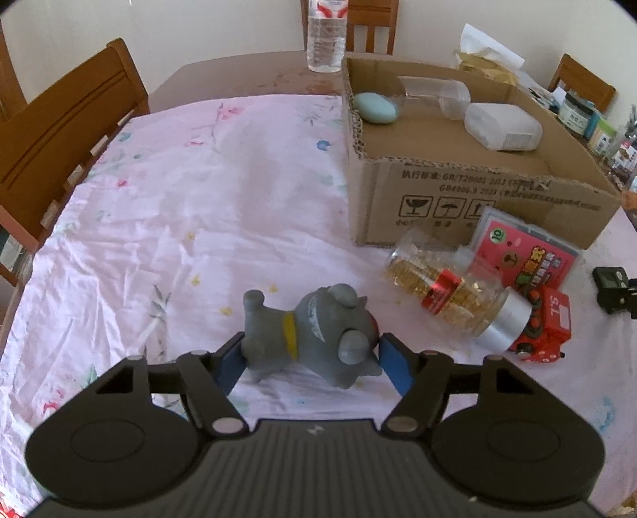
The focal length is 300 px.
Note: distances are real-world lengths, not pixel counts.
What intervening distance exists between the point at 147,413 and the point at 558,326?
219 millimetres

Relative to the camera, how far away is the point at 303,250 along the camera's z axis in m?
0.210

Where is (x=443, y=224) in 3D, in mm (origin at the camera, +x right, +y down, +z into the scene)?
(88, -30, 189)

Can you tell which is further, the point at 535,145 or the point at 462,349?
the point at 535,145

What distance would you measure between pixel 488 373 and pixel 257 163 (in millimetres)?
255

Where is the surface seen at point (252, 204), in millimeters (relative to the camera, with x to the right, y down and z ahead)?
(-51, -52, 234)

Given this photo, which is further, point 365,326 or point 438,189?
point 438,189

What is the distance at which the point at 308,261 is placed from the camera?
205mm

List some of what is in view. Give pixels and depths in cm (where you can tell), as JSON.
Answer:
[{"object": "grey toy dog", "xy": [278, 339], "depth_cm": 13.4}, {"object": "cardboard box", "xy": [457, 199], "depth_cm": 17.0}, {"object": "water bottle", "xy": [325, 36]}, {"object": "white bottle", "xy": [503, 127], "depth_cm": 24.5}, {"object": "pink card case", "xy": [525, 255], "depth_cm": 16.8}, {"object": "red toy vehicle", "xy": [546, 326], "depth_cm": 14.5}]

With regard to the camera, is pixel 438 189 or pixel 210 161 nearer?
pixel 438 189

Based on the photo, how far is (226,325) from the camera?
0.175 meters

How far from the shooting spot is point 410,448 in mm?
51

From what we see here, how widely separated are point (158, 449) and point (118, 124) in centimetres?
56.7

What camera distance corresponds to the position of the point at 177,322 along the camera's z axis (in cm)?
17.4

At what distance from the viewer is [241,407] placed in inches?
5.87

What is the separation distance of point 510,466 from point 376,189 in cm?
15.3

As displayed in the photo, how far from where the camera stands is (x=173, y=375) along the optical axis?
0.086 metres

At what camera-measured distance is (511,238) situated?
167mm
